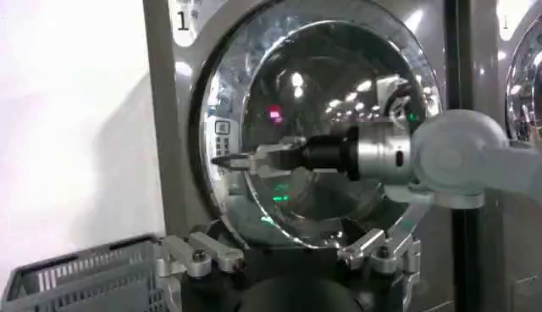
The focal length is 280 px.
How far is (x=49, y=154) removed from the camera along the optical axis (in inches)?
40.99

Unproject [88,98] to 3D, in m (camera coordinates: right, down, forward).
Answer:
(-0.714, -0.227, 1.096)

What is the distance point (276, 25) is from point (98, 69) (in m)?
0.94

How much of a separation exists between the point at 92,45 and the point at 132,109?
0.937 ft

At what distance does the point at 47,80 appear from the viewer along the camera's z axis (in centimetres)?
104.1

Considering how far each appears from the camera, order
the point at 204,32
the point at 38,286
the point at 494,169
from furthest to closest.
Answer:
the point at 38,286
the point at 204,32
the point at 494,169

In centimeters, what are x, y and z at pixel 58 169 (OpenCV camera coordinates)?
(-79.8, 4.9, 105.2)

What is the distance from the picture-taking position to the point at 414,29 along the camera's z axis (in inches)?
24.59

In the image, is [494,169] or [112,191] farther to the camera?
[112,191]

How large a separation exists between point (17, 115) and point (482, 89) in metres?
1.46

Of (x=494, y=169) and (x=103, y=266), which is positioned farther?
(x=103, y=266)

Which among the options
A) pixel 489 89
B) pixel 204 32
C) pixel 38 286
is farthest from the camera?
pixel 38 286

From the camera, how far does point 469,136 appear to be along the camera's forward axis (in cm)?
28.8

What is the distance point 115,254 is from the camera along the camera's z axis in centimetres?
106.9

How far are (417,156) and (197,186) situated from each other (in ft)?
1.17

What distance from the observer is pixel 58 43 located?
105.7 centimetres

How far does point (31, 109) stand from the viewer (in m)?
1.02

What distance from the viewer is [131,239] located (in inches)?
44.09

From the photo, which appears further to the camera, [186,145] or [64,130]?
[64,130]

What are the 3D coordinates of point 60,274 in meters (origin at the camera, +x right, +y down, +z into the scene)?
(-0.735, 0.415, 0.977)

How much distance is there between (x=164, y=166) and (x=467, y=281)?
77.6cm

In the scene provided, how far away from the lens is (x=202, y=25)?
0.47 m

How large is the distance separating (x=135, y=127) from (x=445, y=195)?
1.16m
